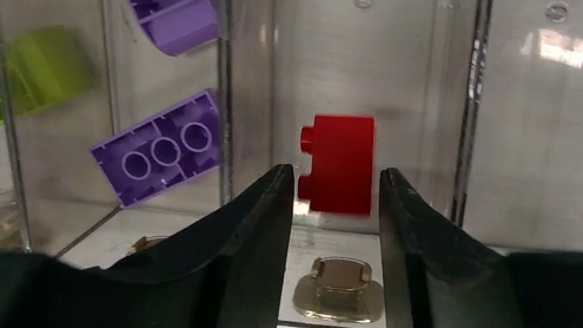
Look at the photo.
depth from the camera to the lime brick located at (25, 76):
16.3 centimetres
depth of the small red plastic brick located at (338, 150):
15.6 centimetres
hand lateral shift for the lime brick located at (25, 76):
11.1 centimetres to the left
